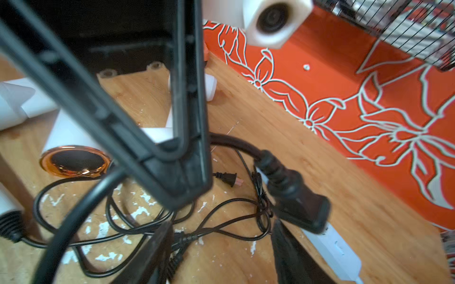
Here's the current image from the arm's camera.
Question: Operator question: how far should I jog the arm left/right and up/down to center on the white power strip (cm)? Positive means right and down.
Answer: +19.8, +19.3

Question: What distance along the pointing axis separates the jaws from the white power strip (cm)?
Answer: 10.6

